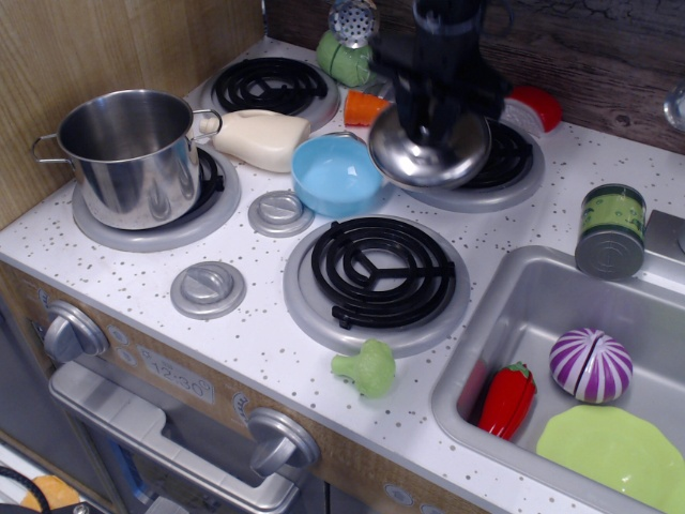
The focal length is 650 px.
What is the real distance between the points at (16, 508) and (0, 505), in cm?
0.7
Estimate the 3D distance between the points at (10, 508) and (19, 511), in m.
0.004
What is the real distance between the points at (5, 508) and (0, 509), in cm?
0.2
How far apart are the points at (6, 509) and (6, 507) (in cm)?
0.1
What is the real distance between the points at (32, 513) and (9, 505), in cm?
1.1
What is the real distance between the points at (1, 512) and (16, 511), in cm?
0.6
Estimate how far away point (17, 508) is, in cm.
25.9
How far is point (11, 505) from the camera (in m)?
0.260
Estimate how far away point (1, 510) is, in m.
0.259
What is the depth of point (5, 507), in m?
0.260
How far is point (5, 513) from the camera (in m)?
0.258
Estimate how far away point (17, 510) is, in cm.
25.9
